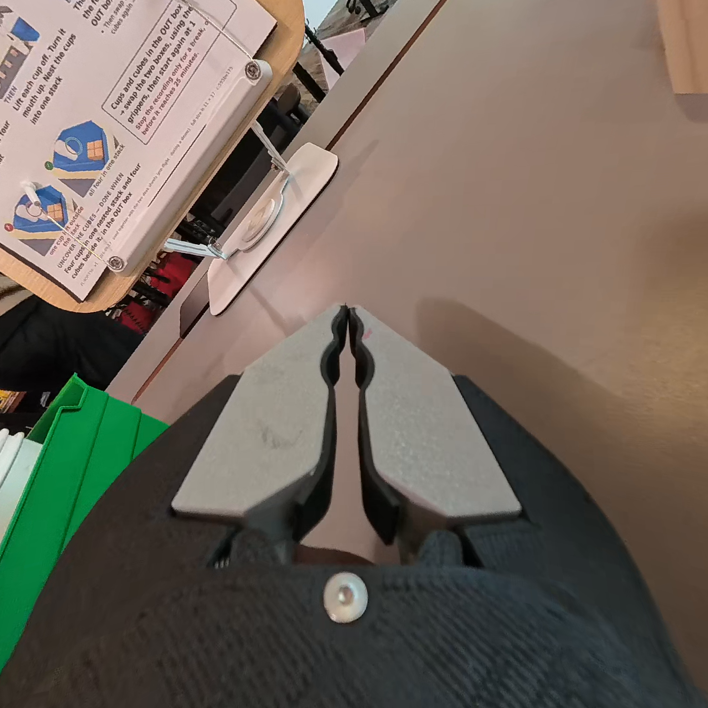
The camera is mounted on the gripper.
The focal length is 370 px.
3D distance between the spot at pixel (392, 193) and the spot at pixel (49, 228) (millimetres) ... 291
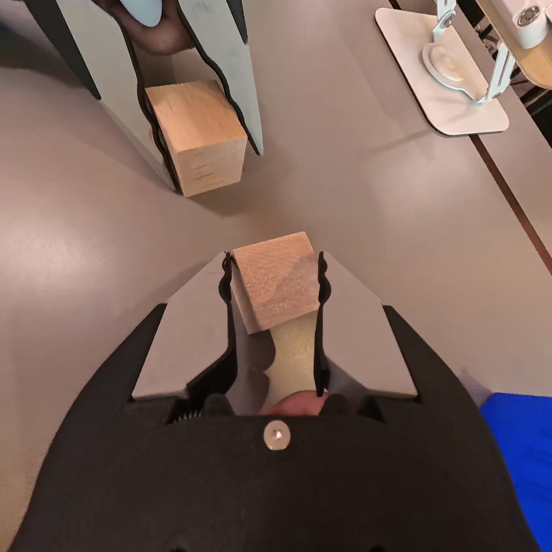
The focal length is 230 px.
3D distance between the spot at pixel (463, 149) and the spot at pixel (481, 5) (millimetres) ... 138
